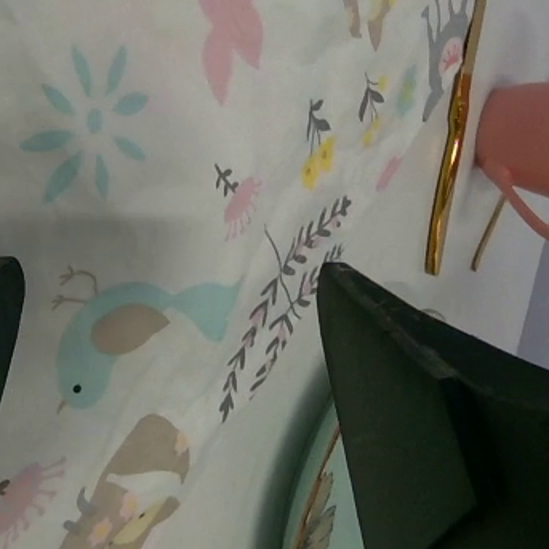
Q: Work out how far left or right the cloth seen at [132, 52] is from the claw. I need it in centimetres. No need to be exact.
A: 1 centimetre left
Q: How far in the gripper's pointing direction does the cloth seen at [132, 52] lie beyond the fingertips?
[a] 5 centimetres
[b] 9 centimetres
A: a
